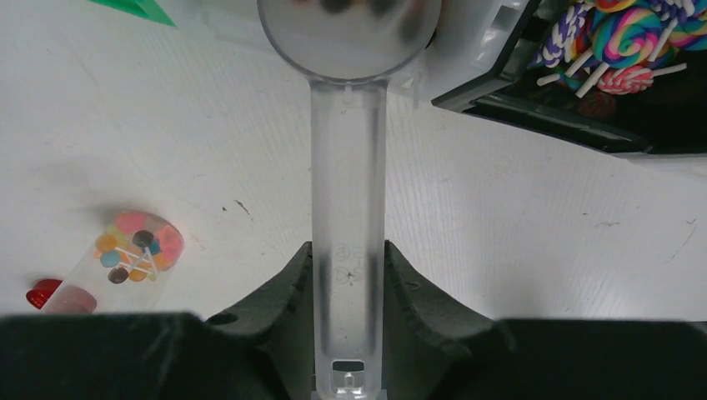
In this image, the depth of the point at [568, 282] is roughly 0.337 metres.
From the lens, the point at [384, 362] is about 0.111 metres away.
Out of the point at [654, 144] and the point at [470, 16], closest to the camera is the point at [470, 16].
